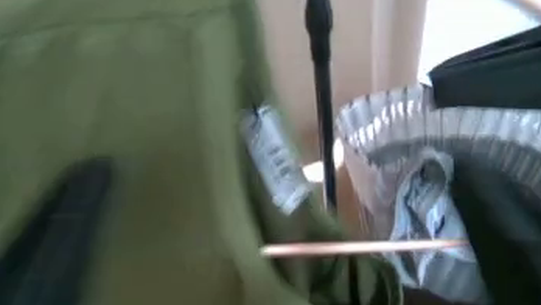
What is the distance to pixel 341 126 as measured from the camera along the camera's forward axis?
1004 mm

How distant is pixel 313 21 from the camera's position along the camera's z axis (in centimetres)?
62.2

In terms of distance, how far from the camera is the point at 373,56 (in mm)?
1340

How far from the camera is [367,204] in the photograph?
0.918 metres

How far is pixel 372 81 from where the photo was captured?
1390 millimetres

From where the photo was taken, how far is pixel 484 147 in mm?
1043

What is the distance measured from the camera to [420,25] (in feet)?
4.684

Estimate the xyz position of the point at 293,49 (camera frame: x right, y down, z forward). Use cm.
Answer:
(4.6, -22.1, 110.2)

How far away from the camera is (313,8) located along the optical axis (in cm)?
61.2

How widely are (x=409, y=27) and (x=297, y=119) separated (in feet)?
1.410

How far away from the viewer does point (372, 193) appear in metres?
0.867

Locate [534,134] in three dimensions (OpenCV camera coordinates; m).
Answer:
(0.500, -0.033, 0.987)

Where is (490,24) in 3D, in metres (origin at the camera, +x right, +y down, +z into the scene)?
(0.556, -0.324, 1.330)
